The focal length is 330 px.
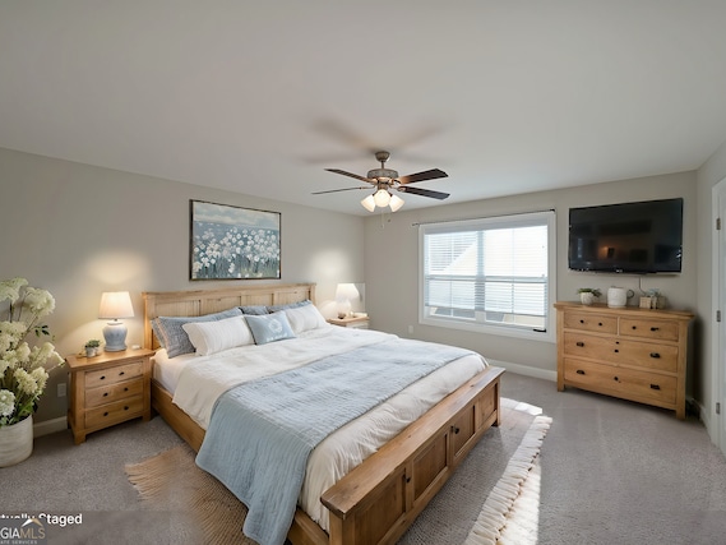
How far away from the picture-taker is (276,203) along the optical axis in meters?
4.55

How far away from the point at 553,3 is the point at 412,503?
95.2 inches

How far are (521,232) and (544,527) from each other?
3.36 meters

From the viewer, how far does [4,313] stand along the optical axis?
8.95 ft

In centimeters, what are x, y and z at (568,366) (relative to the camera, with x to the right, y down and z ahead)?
(234, 107, 363)

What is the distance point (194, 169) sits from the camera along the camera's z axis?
3225 mm

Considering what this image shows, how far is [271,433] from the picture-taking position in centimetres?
181

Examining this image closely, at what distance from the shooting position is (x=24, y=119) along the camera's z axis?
7.22 ft

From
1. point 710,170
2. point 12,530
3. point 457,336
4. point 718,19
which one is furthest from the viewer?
point 457,336

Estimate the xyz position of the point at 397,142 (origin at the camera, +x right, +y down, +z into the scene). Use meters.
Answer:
(0.27, -0.99, 2.47)

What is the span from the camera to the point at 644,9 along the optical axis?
3.92ft

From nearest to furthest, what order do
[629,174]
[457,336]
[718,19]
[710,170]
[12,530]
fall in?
[718,19]
[12,530]
[710,170]
[629,174]
[457,336]

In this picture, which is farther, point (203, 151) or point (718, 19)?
point (203, 151)

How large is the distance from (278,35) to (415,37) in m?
0.57

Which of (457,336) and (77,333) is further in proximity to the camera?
(457,336)

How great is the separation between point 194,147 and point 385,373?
2.35 metres

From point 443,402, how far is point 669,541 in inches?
52.5

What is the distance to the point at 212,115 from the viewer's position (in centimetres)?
211

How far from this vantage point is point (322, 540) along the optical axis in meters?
1.49

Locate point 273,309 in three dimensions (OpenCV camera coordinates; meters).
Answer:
(-1.11, 0.46, 4.13)

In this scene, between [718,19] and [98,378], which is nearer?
[718,19]

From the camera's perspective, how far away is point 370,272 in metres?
5.90

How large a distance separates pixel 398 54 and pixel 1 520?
3.19m
